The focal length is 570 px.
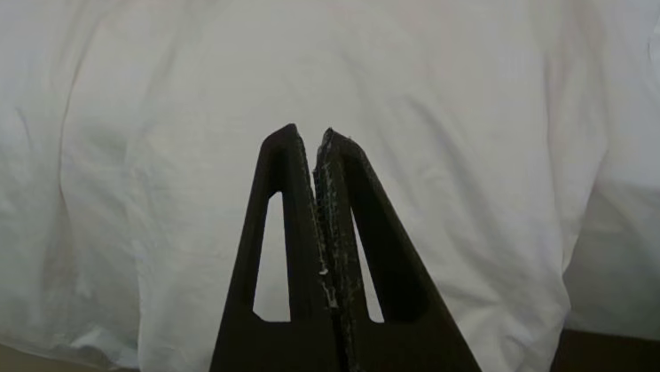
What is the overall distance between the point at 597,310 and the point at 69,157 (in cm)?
55.5

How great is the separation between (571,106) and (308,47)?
21.6 centimetres

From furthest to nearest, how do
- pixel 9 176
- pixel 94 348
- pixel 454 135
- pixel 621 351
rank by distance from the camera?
pixel 621 351, pixel 94 348, pixel 9 176, pixel 454 135

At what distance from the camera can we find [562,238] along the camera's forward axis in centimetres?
44.5

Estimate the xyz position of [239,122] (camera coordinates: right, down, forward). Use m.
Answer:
(-0.079, -0.055, 0.490)

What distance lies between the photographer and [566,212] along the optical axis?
45.0 cm

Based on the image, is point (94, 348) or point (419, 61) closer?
point (419, 61)

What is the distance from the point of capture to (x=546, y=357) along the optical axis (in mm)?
478

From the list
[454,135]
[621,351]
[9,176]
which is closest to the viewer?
[454,135]

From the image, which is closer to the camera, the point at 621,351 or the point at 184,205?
the point at 184,205

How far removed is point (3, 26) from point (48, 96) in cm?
12.9

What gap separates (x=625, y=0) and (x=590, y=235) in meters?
0.241

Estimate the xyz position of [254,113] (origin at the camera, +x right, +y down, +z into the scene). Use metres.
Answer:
(-0.066, -0.063, 0.490)

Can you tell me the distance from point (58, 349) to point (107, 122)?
1.166 feet

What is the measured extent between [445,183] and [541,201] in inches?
2.74

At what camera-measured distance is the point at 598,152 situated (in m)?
0.463

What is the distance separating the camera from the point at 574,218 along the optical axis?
1.480ft

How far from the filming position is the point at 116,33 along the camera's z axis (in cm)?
59.1

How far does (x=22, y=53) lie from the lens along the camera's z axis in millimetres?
601

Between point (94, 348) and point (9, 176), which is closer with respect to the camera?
point (9, 176)

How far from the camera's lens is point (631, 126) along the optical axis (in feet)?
1.639

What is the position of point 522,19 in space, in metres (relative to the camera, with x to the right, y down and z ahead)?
(0.154, -0.136, 0.482)

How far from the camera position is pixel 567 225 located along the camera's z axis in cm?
44.9
